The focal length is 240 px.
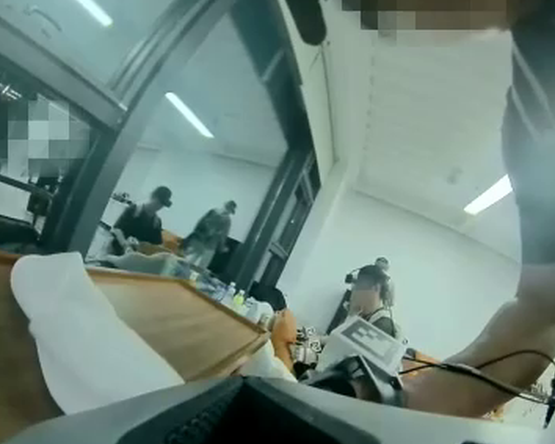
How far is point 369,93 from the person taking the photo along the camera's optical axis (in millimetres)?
2448

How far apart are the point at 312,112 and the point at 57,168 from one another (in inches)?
75.16

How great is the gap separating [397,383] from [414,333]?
3942 millimetres

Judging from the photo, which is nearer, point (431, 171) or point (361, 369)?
point (361, 369)

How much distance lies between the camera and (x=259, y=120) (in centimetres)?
197.3

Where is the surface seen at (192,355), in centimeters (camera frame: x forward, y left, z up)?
(27.6, 11.4, -18.2)

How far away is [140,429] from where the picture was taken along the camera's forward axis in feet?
0.143

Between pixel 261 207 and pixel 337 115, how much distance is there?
1306 millimetres

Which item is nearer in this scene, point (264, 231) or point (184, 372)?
point (184, 372)

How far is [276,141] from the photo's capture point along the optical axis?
2.305 metres

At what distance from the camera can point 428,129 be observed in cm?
246.0

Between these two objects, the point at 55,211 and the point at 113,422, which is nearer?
the point at 113,422

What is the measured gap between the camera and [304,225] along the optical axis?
3184 mm

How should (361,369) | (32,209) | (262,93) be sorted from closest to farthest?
(361,369)
(32,209)
(262,93)

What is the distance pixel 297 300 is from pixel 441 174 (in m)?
2.598

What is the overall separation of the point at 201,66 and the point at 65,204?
3.778ft

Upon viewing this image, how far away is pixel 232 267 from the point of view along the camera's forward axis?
2.170 m

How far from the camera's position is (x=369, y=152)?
3.400 meters

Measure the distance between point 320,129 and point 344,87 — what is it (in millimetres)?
459

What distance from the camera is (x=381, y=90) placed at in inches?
91.54

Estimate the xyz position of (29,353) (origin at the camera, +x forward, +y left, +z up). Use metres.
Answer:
(0.113, 0.208, -0.104)

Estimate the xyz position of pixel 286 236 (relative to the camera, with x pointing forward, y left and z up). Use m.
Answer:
(3.045, -0.113, -0.178)

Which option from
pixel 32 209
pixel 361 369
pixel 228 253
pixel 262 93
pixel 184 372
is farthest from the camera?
pixel 228 253
